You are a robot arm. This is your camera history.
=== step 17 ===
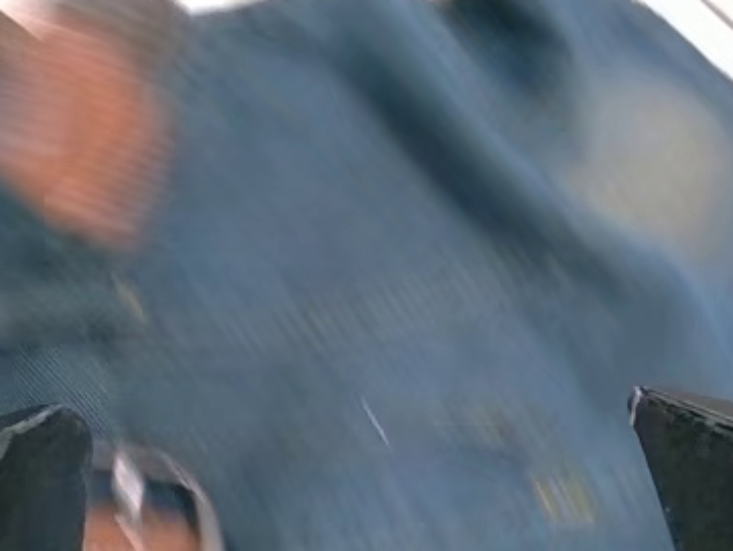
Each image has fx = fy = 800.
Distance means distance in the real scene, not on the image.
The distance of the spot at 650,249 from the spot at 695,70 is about 153 millimetres.
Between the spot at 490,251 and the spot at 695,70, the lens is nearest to the spot at 490,251.
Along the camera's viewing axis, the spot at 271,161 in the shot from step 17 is 280 millimetres out.
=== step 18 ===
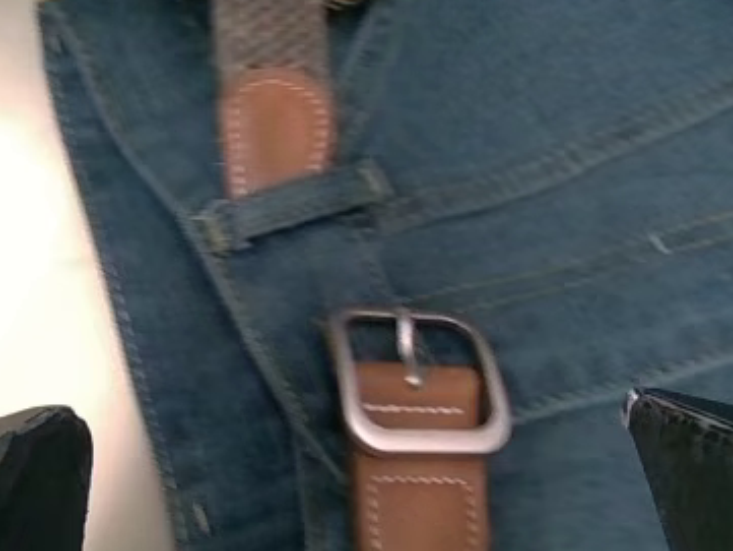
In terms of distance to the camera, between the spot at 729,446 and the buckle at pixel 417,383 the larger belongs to the buckle at pixel 417,383.
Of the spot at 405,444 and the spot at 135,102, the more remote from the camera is the spot at 135,102.
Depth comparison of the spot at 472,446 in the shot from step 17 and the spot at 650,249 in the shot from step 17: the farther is the spot at 650,249 in the shot from step 17.
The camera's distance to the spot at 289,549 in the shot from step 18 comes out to 178 millimetres.
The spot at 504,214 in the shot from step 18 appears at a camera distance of 234 millimetres.
